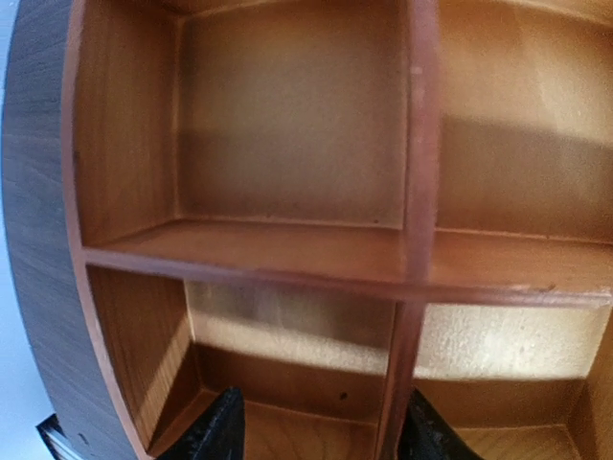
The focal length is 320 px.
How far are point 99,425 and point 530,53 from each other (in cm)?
34.2

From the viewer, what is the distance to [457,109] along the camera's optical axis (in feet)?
0.308

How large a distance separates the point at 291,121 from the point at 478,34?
0.242ft

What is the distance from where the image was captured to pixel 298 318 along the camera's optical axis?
0.392 ft

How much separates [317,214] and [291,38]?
0.212ft

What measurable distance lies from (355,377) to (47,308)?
205 millimetres

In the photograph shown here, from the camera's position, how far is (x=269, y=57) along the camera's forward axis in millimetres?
103

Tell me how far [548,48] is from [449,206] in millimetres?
72

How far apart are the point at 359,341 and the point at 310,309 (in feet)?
0.073

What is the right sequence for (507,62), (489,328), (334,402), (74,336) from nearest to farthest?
1. (507,62)
2. (489,328)
3. (334,402)
4. (74,336)

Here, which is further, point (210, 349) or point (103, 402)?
point (103, 402)

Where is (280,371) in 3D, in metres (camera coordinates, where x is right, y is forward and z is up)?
(-0.015, 0.128, -0.056)

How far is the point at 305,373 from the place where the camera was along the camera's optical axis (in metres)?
0.125

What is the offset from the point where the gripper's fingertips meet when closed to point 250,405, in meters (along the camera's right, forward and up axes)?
(-0.031, 0.040, -0.025)

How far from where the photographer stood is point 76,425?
20.4 cm

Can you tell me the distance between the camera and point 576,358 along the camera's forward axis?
10.1 cm

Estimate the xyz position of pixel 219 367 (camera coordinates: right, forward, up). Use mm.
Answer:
(-44, 135, -58)

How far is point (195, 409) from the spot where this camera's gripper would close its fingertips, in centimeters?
7.1

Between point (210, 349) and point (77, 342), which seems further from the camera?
point (77, 342)

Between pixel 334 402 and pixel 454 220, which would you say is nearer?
pixel 454 220

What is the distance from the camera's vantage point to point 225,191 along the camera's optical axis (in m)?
0.117

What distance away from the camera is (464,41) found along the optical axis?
0.087 m

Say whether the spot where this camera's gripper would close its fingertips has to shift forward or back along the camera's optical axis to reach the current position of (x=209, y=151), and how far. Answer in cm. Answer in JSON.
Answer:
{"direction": "forward", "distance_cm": 2.2}

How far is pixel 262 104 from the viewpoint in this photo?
0.108 meters

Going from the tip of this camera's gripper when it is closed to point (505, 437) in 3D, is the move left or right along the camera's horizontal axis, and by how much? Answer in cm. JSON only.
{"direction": "right", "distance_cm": 8.6}

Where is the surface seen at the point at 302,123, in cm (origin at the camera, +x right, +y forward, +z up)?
(-0.5, 10.6, 4.0)

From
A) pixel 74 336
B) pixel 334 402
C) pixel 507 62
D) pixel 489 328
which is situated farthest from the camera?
pixel 74 336
